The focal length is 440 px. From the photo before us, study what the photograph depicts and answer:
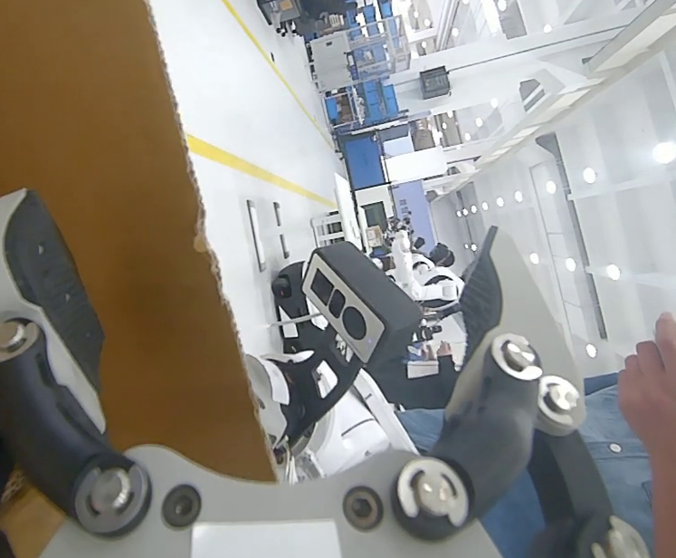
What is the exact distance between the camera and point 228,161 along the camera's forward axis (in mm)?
2616

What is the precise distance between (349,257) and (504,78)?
8926 millimetres

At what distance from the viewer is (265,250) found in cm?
306.9

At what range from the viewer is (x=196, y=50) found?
2.382m

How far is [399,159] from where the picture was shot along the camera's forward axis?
8.728 meters

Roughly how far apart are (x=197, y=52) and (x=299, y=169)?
2.438 meters

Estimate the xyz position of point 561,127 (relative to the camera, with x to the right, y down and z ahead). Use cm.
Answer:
(443.7, -297.4, 867.0)

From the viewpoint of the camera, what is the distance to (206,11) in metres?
2.639

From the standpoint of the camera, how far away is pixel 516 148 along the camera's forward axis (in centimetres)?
904.9

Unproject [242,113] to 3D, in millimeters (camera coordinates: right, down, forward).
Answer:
(-705, -1231, 3069)

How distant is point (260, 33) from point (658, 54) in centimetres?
582.3

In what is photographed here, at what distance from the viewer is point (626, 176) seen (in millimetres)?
7370

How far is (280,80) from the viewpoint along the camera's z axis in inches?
183.67

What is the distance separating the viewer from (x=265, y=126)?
363.7cm

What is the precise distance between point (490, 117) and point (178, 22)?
8.185 meters

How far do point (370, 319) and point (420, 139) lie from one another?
9.442 m

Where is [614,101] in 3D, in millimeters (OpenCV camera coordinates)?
(4564, -2868, 7151)

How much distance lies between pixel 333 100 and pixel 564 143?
4649 mm
